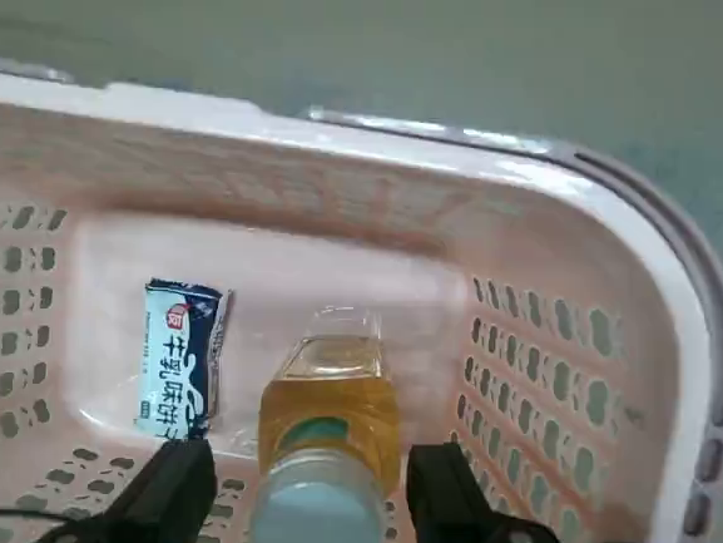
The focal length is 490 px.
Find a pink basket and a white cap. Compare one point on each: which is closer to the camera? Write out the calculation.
Pink basket: at (556, 307), depth ≈ 17.3 cm
White cap: at (320, 511), depth ≈ 12.7 cm
Comparison: 12.7 < 17.3
Closer to the camera: white cap
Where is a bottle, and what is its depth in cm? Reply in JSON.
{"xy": [327, 449], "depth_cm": 14.1}
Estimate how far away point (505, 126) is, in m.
0.276
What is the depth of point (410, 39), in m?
0.272
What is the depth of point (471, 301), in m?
0.273
